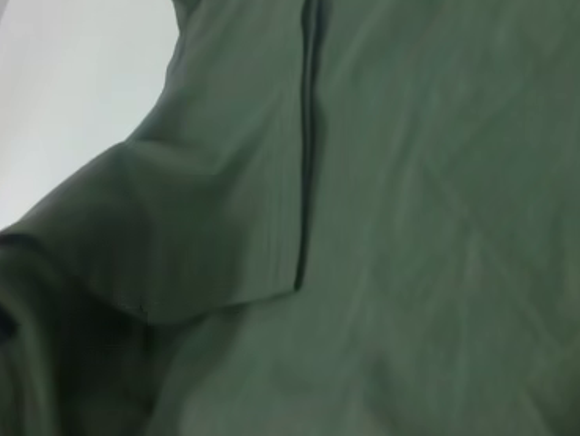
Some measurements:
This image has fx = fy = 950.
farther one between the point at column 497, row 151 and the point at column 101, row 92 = point at column 101, row 92
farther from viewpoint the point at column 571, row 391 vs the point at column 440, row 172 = point at column 440, row 172
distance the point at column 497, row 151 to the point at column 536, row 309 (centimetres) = 6
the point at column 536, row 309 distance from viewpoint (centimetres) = 26
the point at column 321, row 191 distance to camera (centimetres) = 37
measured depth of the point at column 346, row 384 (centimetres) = 32
